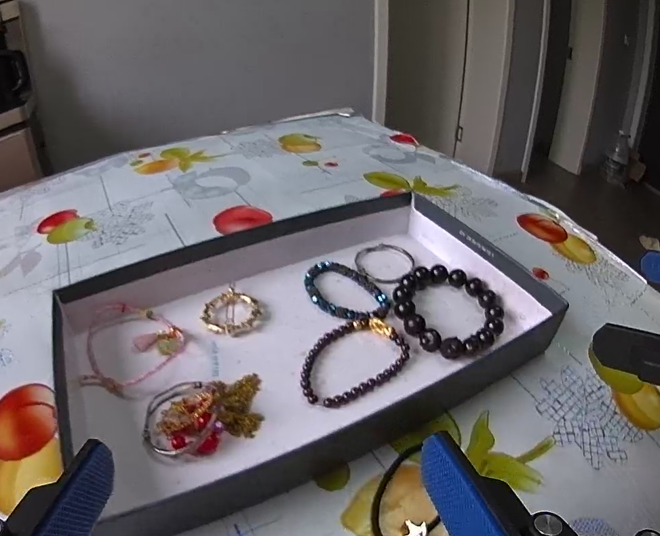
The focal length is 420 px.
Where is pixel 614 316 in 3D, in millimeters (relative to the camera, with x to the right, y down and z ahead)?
(248, 30, 299)

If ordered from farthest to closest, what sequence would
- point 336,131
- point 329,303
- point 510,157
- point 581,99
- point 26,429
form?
point 581,99 → point 510,157 → point 336,131 → point 329,303 → point 26,429

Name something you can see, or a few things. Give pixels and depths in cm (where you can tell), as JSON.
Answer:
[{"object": "large black bead bracelet", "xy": [449, 312]}, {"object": "dark shallow tray", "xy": [450, 381], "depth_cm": 19.1}, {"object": "star charm", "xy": [414, 531], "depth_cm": 15.8}, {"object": "pink cord", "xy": [133, 356]}, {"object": "gold ring", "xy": [233, 315]}, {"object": "silver ring", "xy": [382, 262]}]

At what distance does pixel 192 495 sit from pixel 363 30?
1738 millimetres

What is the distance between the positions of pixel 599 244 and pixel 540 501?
0.318 metres

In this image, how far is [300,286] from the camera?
0.300m

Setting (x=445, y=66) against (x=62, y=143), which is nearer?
(x=62, y=143)

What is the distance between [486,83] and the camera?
209.8 centimetres

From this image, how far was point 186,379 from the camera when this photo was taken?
0.734 feet

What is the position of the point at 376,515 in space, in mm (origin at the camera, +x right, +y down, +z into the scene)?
(24, 111, 166)

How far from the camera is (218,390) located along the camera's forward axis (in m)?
0.211

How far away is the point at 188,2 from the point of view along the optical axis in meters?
1.119

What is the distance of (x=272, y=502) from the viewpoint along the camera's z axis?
170 mm

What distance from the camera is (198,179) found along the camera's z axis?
466mm

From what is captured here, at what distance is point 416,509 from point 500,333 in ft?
0.438

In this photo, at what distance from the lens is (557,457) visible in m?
0.194

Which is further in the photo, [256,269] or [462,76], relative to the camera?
[462,76]

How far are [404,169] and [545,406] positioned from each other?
0.350m
